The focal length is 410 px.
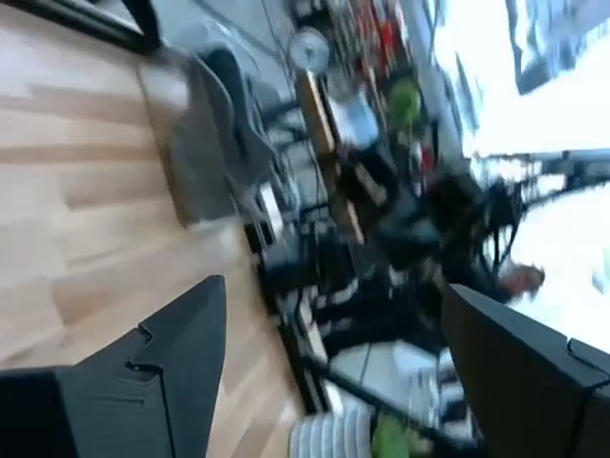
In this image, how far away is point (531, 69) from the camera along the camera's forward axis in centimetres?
379.5

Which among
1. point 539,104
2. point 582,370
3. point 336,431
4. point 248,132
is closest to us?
point 582,370

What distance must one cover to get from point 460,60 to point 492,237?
4.59 metres

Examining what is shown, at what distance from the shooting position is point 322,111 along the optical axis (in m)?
1.82

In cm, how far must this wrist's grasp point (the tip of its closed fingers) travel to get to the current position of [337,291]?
56.5

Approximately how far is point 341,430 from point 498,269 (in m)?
0.36

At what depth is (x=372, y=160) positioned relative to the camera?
1.485ft

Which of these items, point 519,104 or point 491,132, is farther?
point 491,132

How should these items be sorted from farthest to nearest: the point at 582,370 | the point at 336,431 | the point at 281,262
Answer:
the point at 281,262 → the point at 336,431 → the point at 582,370

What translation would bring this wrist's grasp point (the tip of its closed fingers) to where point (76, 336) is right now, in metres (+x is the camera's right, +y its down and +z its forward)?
(-0.202, 0.068, 0.234)

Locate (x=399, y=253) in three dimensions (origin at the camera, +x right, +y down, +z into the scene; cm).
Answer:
(9.4, 2.5, 40.6)

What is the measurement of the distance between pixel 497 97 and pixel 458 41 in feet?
2.46

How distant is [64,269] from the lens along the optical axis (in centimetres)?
35.1

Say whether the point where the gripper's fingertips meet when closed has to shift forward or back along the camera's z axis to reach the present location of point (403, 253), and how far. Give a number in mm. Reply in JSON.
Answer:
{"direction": "forward", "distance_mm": 297}

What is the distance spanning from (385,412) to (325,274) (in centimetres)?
23.7

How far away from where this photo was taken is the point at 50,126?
38.1cm

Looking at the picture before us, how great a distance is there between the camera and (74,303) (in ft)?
1.15

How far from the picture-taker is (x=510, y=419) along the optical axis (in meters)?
0.07

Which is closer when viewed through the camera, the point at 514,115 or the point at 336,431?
the point at 336,431

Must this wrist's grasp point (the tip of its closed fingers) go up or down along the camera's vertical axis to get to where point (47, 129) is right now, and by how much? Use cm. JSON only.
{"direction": "up", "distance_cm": 11.0}

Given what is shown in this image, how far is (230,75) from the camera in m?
0.52

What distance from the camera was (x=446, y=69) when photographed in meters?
4.46

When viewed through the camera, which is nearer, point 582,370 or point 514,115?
point 582,370

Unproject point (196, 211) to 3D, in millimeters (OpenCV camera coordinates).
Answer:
(-143, -23, 549)

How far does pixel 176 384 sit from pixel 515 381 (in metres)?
0.06

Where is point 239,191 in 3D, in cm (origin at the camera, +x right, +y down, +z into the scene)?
(-8.3, -4.8, 53.1)

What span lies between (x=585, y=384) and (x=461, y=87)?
192.77 inches
